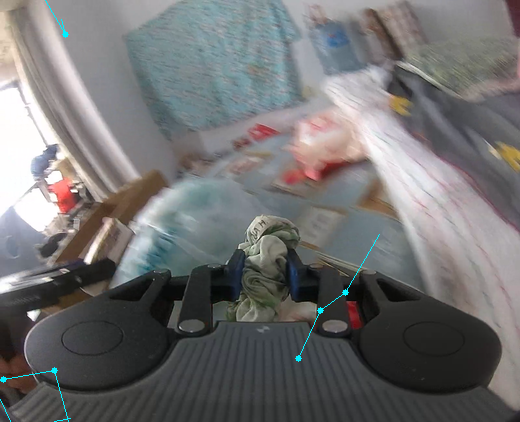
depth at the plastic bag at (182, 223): 0.9 feet
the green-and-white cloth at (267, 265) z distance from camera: 0.4 feet
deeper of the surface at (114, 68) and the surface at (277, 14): the surface at (114, 68)
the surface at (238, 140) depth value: 7.0 feet
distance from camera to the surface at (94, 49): 4.7 feet
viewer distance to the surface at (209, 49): 5.5 feet
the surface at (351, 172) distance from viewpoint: 1.2 feet
